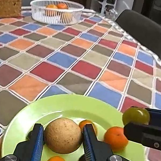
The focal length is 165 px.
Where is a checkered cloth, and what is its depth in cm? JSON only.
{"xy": [11, 54], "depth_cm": 44.9}
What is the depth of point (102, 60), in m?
0.48
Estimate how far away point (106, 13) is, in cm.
192.7
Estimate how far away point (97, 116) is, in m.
0.29
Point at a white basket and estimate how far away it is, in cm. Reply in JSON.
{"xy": [56, 10], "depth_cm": 62.9}
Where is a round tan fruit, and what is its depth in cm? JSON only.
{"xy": [63, 135], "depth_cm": 10.9}
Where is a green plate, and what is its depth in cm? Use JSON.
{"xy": [65, 104], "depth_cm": 30.0}
